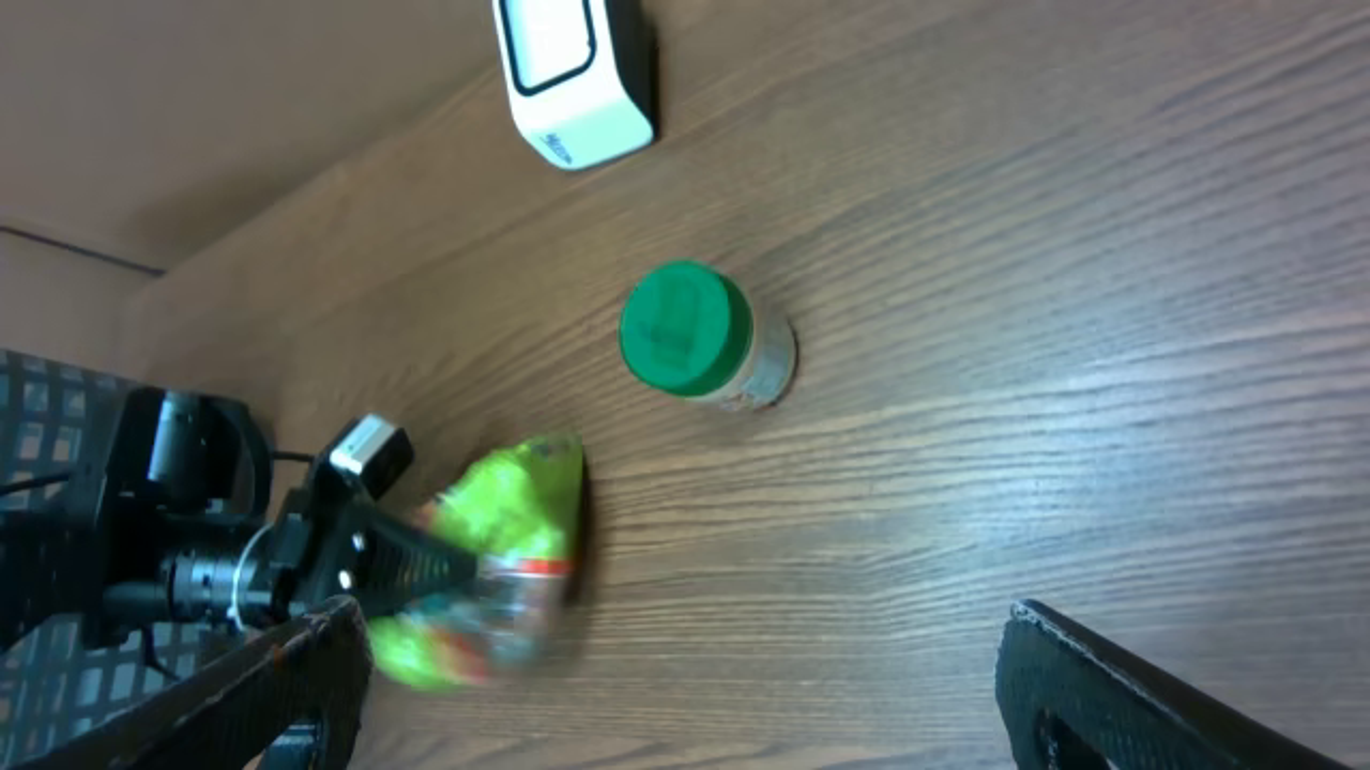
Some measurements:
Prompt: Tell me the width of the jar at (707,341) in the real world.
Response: ~60 millimetres.

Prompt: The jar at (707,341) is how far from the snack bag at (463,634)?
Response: ~222 millimetres.

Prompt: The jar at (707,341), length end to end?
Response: ~99 millimetres.

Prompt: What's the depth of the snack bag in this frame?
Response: ~395 millimetres.

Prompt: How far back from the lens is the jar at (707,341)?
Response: ~332 millimetres.

